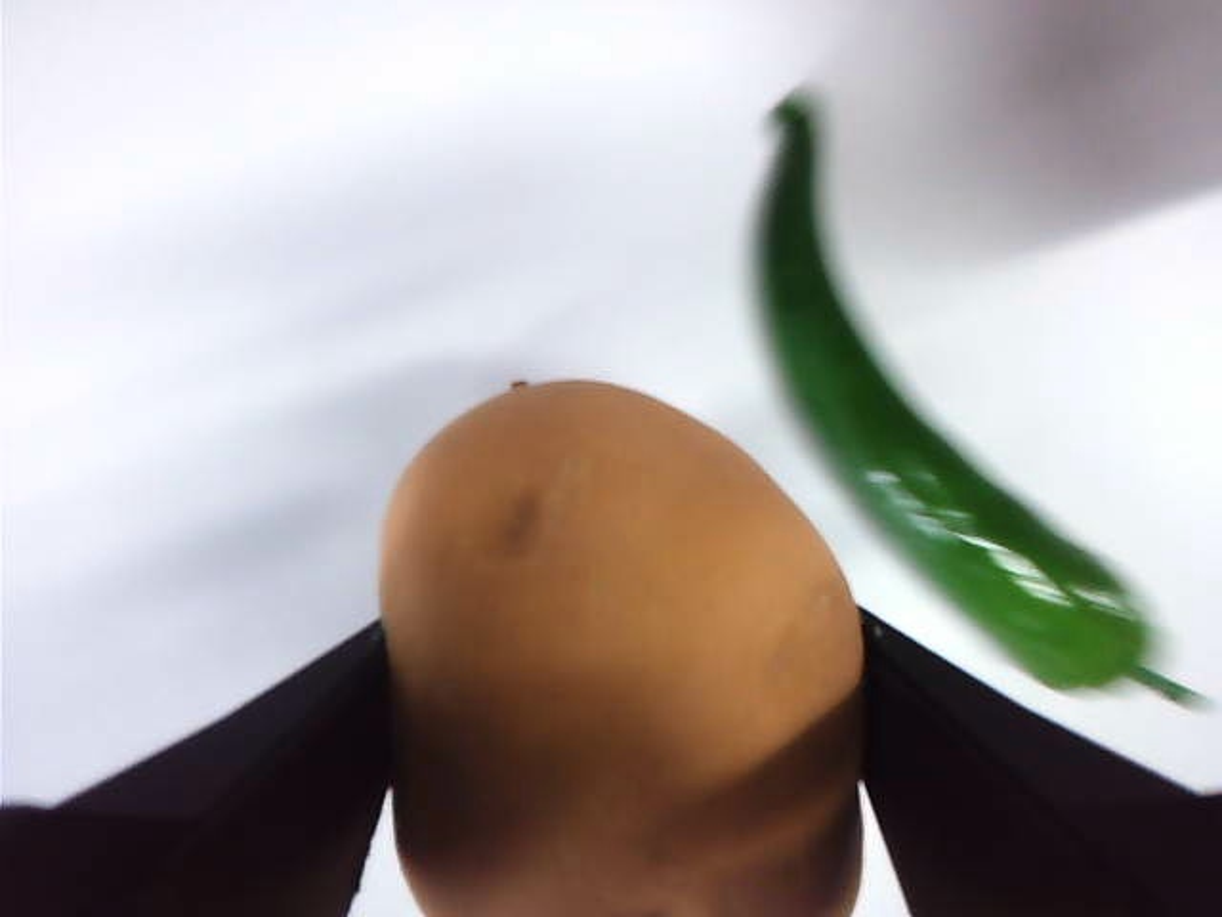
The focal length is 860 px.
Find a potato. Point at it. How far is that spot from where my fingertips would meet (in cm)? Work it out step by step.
Where the fingertips would meet: pixel (625, 635), depth ≈ 13.3 cm
Potato: pixel (621, 621), depth ≈ 9.0 cm
Ahead = object depth - fingertip depth = 9.0 - 13.3 = -4.3 cm
Right of the fingertips ≈ 0.0 cm
Down from the fingertips ≈ -1.0 cm
Total distance = √(ahead² + right² + down²) = √((-4.3)² + 0.0² + (-1.0)²) = 4.4 cm
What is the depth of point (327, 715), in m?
0.098
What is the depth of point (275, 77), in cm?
20.3
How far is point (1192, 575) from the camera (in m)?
0.226
